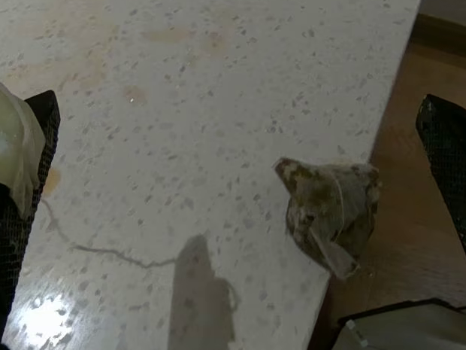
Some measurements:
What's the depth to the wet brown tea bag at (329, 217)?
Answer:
About 0.160 m.
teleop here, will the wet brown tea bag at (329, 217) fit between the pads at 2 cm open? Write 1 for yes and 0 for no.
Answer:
0
